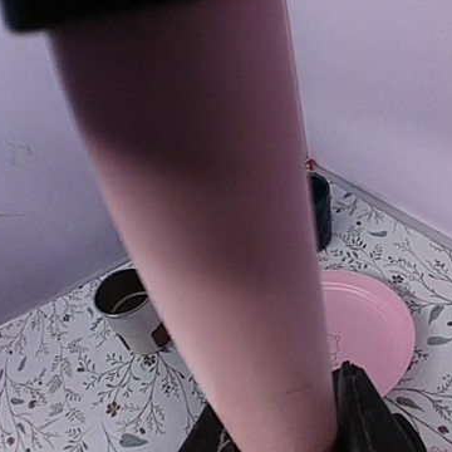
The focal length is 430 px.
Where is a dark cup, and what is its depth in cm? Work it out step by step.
Location: (324, 202)
Endpoints: (318, 175), (326, 245)
Apparent size = √((326 - 318)² + (245 - 175)²) = 70 px
Actual size ≈ 9.7 cm
Depth = focal length × actual size / apparent size = 430 × 9.7 / 70 = 59.6 cm
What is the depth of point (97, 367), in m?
0.449
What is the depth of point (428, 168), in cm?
56.7
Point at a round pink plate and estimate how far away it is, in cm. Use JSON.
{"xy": [371, 327], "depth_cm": 45.0}
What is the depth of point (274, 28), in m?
0.041
